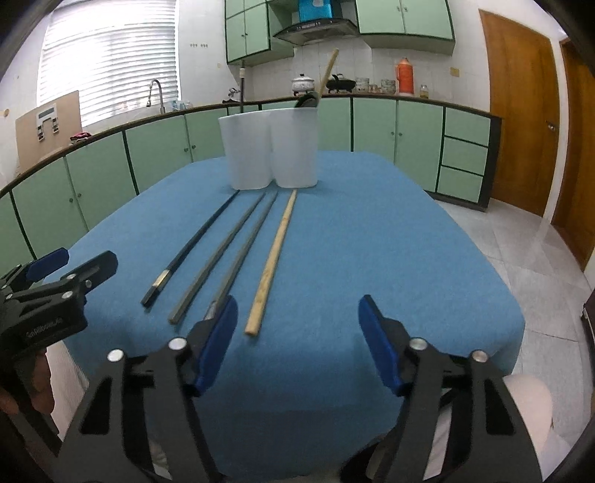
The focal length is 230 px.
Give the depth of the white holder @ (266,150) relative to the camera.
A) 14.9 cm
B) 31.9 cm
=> B
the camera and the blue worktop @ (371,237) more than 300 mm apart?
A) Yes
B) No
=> B
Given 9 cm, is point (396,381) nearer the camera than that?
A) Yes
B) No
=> A
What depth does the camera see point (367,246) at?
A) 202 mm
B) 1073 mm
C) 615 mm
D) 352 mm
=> A
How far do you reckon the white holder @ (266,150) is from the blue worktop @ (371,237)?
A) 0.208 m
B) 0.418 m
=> A
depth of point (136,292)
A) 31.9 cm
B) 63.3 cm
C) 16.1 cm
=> C
